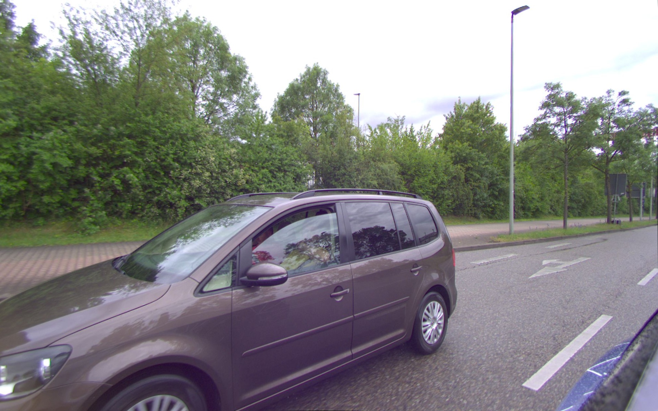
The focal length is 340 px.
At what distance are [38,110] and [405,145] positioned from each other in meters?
18.8

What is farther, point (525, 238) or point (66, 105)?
point (525, 238)

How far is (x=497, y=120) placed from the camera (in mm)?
28532

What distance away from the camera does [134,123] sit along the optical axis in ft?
40.4

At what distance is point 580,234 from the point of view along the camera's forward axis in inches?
705

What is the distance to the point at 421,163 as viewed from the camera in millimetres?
23112

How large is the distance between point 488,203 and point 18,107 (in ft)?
98.0

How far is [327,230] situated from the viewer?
326cm

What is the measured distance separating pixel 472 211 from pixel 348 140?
446 inches

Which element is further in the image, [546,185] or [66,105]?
[546,185]

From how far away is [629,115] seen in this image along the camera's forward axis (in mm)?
23668

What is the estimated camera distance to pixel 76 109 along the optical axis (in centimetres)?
1201

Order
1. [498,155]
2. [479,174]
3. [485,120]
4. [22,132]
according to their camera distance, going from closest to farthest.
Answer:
[22,132]
[479,174]
[485,120]
[498,155]

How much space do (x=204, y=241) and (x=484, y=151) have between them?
27.1 metres

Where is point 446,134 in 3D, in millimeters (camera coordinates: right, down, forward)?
(10074, -5308, 28069)

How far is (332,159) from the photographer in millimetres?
19992

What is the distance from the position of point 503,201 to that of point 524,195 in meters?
6.26

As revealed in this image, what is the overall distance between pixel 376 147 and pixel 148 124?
13.6 meters

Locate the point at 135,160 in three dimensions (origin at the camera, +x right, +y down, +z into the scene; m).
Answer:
(-7.13, -1.49, 12.82)

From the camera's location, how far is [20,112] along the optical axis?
36.8ft

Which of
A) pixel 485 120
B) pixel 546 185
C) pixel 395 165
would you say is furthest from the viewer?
pixel 546 185

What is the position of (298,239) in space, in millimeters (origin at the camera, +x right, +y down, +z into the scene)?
(-305, 425, 3972)
